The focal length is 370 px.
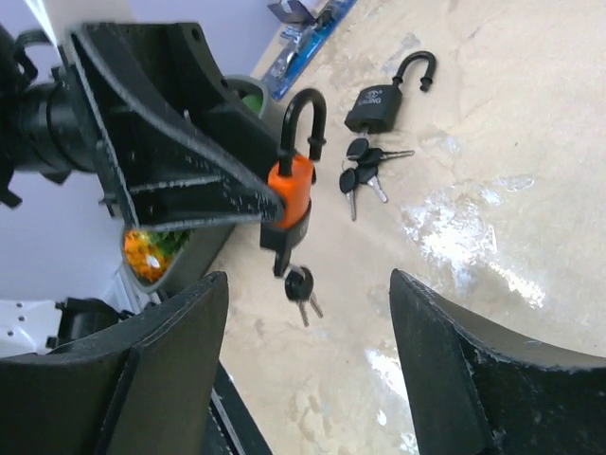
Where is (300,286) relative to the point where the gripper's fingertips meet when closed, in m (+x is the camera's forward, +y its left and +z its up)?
(0.092, 0.005, -0.017)

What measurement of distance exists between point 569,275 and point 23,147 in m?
0.360

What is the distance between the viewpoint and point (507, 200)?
0.300 m

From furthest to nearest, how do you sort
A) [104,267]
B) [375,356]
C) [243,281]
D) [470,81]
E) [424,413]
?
[104,267] > [243,281] > [470,81] > [375,356] > [424,413]

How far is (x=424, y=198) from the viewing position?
0.353 meters

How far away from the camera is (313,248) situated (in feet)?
1.394

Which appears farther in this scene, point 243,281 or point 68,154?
point 243,281

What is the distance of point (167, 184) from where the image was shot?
189 millimetres

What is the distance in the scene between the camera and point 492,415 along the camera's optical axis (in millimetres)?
65

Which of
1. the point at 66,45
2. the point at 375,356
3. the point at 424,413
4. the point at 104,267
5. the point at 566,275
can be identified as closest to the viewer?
the point at 424,413

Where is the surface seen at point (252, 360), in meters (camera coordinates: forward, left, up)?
(0.424, 0.066, -0.145)

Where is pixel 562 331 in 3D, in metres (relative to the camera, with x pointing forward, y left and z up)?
(0.244, -0.167, -0.065)

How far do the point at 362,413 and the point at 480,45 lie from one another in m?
0.372

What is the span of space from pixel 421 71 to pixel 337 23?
226 mm

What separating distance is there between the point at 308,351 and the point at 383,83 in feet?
1.061

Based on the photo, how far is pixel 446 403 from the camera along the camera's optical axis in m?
0.086

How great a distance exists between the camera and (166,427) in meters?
0.086

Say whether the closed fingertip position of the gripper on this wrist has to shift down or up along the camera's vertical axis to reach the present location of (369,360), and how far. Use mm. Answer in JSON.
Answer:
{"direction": "down", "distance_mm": 94}

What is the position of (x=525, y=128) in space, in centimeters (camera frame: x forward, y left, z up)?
(31.2, -18.2, 8.9)

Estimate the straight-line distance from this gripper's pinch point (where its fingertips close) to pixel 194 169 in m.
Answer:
0.084

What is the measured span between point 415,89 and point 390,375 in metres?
0.302

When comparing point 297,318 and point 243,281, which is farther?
point 243,281

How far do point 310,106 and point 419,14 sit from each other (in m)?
0.181

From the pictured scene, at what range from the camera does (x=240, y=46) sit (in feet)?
2.284

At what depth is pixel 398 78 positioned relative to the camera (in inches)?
16.40

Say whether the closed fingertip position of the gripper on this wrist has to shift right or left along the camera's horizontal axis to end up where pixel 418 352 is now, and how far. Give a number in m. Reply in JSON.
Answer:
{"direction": "right", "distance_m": 0.033}
